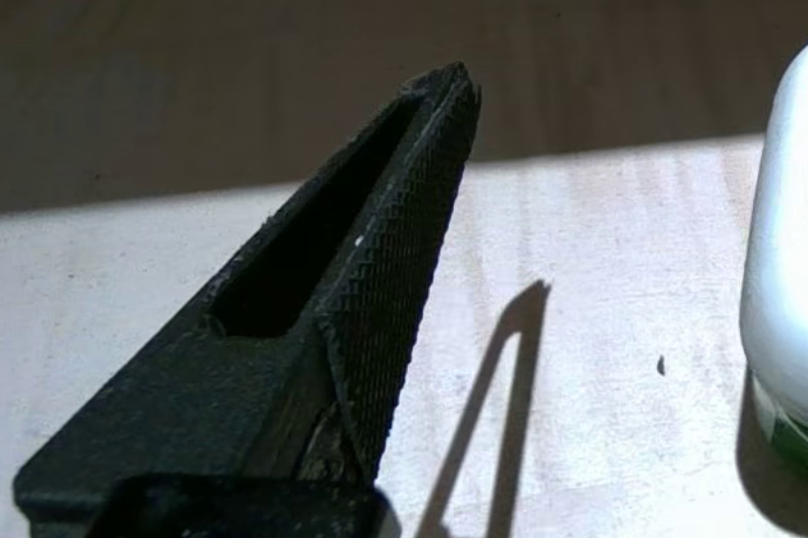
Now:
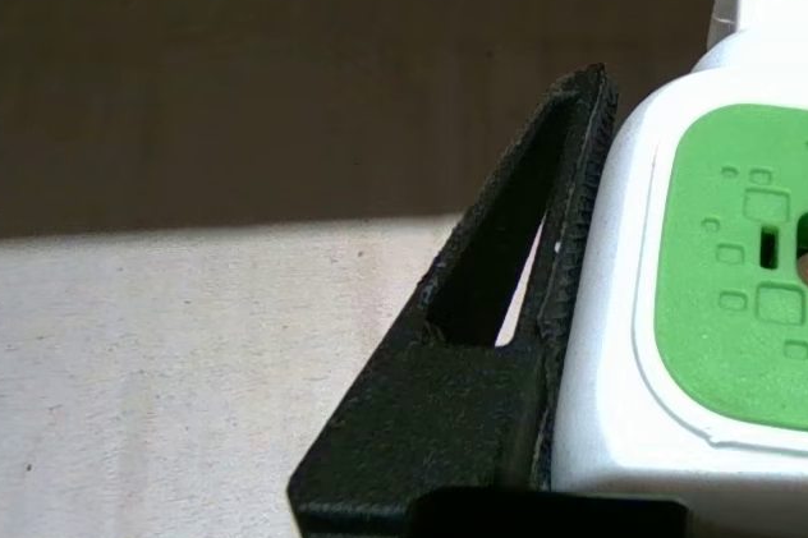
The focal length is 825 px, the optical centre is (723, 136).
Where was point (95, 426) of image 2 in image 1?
hidden
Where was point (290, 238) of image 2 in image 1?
hidden
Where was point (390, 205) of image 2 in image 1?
[482, 150]
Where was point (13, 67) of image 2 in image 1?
[158, 57]
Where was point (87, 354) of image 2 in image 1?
hidden
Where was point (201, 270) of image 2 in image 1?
hidden
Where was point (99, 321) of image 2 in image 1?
hidden
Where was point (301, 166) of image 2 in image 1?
hidden
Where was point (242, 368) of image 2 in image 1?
hidden
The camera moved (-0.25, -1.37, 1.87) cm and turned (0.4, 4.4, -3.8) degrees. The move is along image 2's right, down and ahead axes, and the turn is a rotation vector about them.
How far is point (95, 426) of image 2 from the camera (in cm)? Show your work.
In image 1: hidden, so can't triangulate
Depth by eye ≈ 13.3 cm
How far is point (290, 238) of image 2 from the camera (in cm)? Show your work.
In image 1: hidden, so can't triangulate
Depth by eye ≈ 16.0 cm
